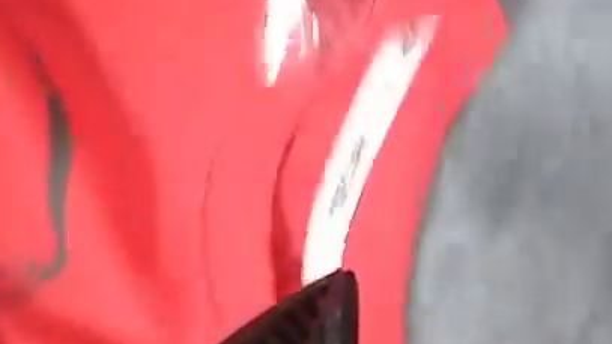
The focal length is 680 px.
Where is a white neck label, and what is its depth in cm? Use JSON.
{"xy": [360, 146], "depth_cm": 18.7}
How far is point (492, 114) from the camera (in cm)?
18.6
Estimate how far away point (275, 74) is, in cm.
18.4
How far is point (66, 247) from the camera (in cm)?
18.6
